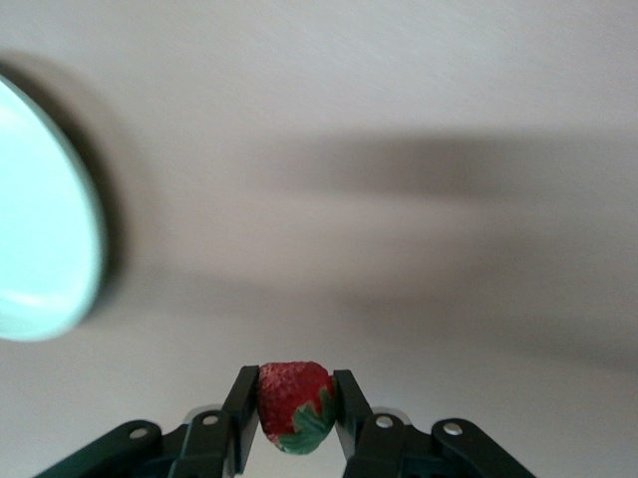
Question: How far are the strawberry at column 295, row 395 and the pale mint plate at column 52, row 218 from each other? A rough figure will do.
Answer: 9 inches.

Question: Any idea how wide the strawberry is? A rough figure will do.
Answer: 1 inch.

Question: Is the strawberry nearer the camera than the pale mint plate, or is it the reverse?
Answer: The strawberry.

